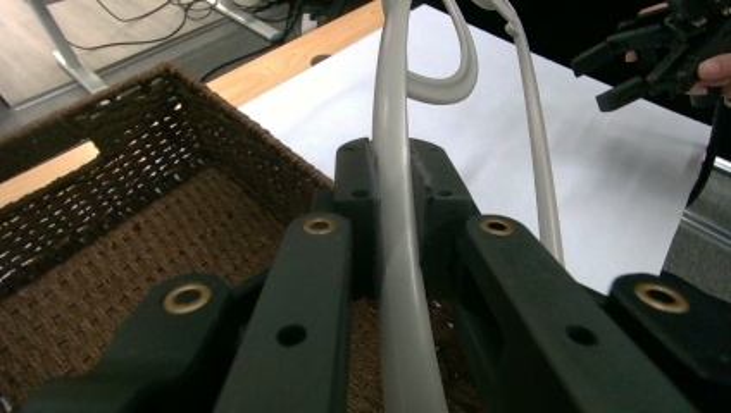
Can you estimate how far the point at 211,43 is from the point at 35,104? Answer in mm.

756 mm

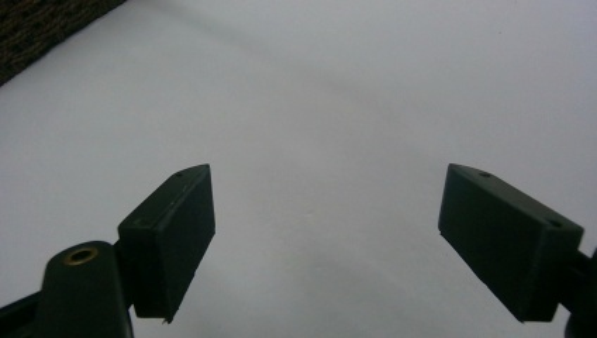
Can you estimate how far the point at 449,158 is from the point at 240,227? Answer in mm.

134 mm

